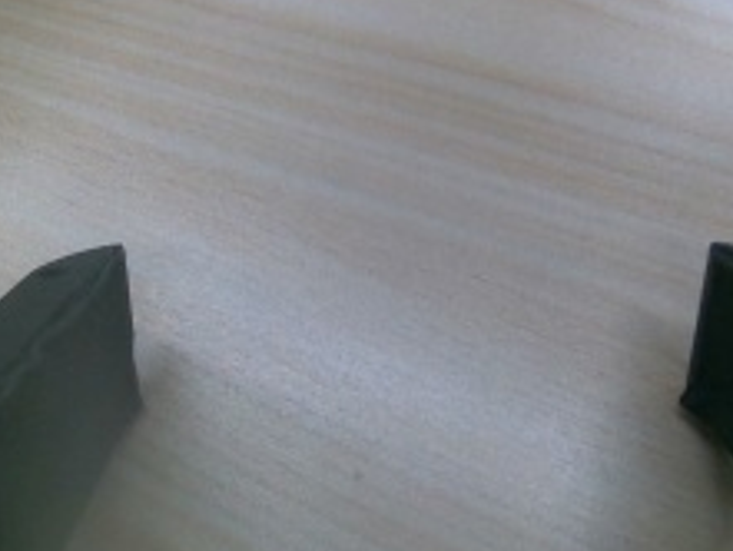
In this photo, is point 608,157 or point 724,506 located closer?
point 724,506

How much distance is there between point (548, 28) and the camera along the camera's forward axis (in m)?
0.137

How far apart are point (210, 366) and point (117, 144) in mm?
45

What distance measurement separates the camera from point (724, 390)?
8.7cm

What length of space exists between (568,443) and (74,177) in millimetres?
89

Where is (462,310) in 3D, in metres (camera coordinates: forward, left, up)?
(0.111, -0.015, -0.005)

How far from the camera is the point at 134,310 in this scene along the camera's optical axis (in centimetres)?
11.0

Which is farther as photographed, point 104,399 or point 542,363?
point 542,363

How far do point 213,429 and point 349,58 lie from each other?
0.072 metres

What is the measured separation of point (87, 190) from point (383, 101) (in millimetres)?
53

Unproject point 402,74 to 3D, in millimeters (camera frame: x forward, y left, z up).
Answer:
(131, -7, 37)

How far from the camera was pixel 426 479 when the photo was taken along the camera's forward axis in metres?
0.098

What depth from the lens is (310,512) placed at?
96mm

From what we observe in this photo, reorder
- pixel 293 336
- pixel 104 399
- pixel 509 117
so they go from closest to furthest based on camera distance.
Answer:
1. pixel 104 399
2. pixel 293 336
3. pixel 509 117

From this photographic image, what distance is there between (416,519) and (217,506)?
0.086ft

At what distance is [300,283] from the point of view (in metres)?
0.112

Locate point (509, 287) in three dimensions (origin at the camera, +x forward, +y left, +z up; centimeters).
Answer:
(11.3, -2.2, -0.2)

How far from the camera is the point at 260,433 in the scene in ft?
0.328

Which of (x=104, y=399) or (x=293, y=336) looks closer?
(x=104, y=399)

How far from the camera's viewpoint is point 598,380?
107mm

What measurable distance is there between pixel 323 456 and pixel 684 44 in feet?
0.335

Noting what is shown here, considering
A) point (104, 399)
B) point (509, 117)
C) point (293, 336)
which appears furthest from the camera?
point (509, 117)

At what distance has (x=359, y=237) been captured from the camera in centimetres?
11.5
